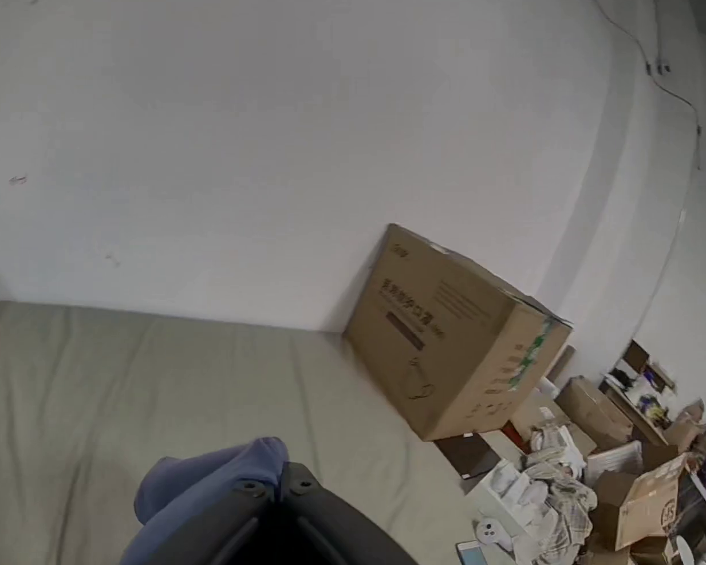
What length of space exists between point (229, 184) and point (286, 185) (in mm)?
175

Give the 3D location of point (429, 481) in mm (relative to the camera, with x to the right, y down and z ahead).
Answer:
(227, 506, 746)

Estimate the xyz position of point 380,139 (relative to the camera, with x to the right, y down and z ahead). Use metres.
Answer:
(0.111, -0.488, 1.071)

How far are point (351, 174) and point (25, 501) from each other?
120.7cm

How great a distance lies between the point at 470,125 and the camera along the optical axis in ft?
3.98

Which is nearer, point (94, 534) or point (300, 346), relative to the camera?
point (94, 534)

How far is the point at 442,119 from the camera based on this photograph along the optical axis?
1147 millimetres

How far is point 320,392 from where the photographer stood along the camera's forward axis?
91.2 cm

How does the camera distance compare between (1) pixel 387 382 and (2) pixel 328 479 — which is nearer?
(2) pixel 328 479

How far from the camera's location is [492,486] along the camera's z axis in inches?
28.68

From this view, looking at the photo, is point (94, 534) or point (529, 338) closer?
point (94, 534)

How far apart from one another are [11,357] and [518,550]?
4.532 feet

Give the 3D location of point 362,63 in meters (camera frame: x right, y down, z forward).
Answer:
(0.068, -0.708, 0.922)

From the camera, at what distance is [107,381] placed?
0.57m

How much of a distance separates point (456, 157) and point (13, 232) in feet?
5.14

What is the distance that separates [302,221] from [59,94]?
849mm

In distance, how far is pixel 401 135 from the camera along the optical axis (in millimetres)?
1100

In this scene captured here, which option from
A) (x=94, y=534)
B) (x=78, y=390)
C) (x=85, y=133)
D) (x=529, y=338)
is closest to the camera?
(x=94, y=534)

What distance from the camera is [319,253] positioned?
3.765 ft

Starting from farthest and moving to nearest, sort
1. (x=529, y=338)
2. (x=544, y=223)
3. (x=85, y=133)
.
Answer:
(x=544, y=223), (x=529, y=338), (x=85, y=133)

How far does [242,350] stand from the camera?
94.0 centimetres

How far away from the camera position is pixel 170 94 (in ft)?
2.31

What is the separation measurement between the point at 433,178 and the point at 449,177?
89 millimetres
